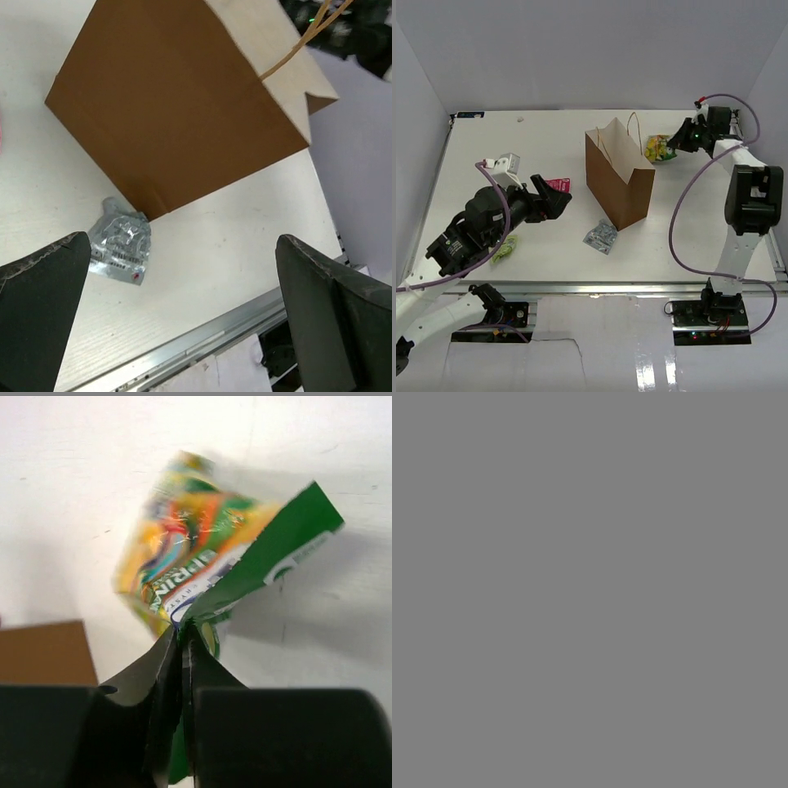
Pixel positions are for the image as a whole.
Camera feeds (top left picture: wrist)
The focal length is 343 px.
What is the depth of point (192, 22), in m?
0.267
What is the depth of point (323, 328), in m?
0.094
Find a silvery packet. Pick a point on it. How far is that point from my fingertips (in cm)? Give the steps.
Where the fingertips would meet: pixel (180, 241), depth ≈ 14.9 cm
Silvery packet: pixel (121, 244), depth ≈ 43.7 cm
Ahead = object depth - fingertip depth = 43.7 - 14.9 = 28.8 cm
Right of the fingertips ≈ -8.7 cm
Down from the fingertips ≈ 3.7 cm
Distance = √(ahead² + right² + down²) = √(28.8² + (-8.7)² + 3.7²) = 30.3 cm
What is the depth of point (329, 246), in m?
0.740
